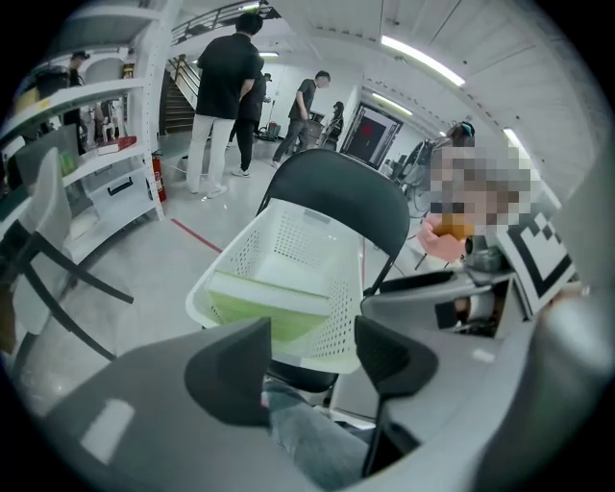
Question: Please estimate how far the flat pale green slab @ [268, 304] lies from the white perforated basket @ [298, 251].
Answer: 32.6 centimeters.

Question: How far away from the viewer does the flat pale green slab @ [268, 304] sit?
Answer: 16.4 centimeters.

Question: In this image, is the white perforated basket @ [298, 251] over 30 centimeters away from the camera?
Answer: Yes.

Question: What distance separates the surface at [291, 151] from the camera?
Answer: 357.7 centimeters.

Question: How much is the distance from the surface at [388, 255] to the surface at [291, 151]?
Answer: 419.2 centimeters.

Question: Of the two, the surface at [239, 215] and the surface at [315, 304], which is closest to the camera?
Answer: The surface at [315, 304].

